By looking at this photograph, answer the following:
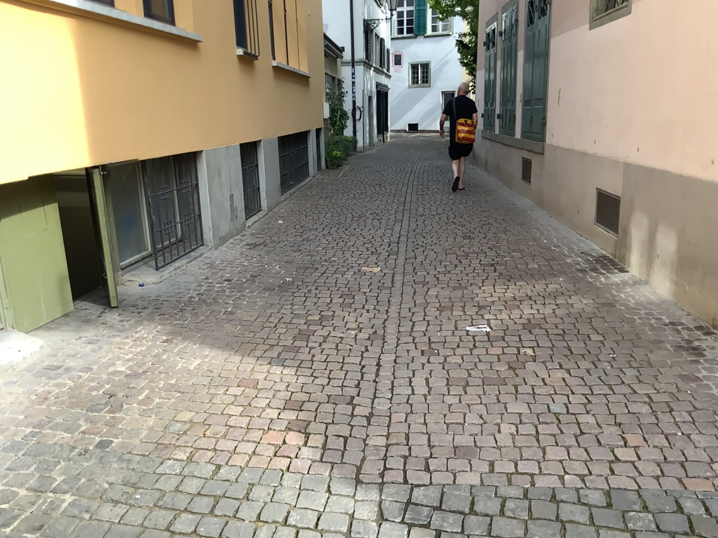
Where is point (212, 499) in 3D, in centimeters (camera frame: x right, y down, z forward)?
(-57, 89, 234)

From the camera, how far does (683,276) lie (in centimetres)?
418

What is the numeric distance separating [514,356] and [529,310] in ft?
2.82

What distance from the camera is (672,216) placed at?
174 inches

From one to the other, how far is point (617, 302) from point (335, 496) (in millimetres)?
2956

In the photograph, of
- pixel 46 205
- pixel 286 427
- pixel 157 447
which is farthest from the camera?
pixel 46 205

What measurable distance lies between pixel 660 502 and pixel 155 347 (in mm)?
2856

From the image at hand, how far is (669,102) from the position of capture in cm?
450

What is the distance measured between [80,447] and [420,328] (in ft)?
7.49

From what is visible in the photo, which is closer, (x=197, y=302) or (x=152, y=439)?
(x=152, y=439)

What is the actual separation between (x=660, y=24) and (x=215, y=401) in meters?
4.20

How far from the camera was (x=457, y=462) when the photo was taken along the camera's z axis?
8.57ft

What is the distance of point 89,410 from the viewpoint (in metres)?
2.97

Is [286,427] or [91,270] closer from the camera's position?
[286,427]

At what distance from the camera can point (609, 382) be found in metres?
3.24

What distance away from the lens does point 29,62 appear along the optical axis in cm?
347

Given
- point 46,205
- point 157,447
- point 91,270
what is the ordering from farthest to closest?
point 91,270, point 46,205, point 157,447

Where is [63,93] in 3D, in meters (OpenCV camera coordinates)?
(-1.86, -1.10, 3.79)

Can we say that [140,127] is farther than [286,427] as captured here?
Yes

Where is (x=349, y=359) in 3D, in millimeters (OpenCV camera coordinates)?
(-59, 549, 3688)

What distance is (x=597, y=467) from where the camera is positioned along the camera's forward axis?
2.51 metres

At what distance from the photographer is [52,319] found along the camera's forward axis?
4163mm

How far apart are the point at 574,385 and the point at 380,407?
1045 mm
